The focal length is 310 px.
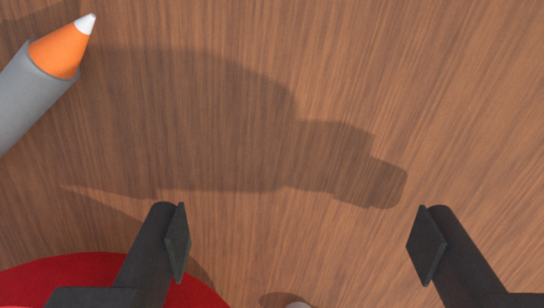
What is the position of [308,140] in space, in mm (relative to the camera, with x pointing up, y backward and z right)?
(5, -117, 14)

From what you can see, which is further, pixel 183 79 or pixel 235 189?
pixel 235 189

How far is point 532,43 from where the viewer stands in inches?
3.73

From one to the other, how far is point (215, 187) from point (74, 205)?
0.068 meters

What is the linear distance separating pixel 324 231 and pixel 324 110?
6.2 centimetres

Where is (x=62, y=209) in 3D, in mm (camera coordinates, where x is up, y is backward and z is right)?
(-26, -144, -96)

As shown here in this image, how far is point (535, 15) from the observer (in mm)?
91

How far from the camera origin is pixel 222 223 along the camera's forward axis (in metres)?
0.144

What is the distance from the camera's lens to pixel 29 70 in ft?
0.296

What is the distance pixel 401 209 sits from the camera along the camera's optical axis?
134mm

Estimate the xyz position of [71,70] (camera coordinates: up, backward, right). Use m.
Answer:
(0.026, -0.096, -0.062)

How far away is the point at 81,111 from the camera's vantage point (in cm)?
11.5

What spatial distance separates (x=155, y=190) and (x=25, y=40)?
0.069 m

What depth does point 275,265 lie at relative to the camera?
0.159 m

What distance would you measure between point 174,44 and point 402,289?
0.161 metres

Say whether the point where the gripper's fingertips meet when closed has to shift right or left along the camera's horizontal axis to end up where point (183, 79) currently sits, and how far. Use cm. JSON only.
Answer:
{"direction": "left", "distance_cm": 4.1}

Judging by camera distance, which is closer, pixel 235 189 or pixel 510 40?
pixel 510 40

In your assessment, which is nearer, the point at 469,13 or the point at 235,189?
the point at 469,13

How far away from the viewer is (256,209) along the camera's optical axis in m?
0.138

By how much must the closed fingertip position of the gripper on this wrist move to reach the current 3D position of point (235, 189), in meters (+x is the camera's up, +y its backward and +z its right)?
(0.012, -0.015, -0.026)

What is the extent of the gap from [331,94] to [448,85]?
38 mm

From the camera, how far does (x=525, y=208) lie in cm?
13.1

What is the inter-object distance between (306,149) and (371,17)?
0.165 feet

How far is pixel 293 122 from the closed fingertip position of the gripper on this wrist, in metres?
0.039
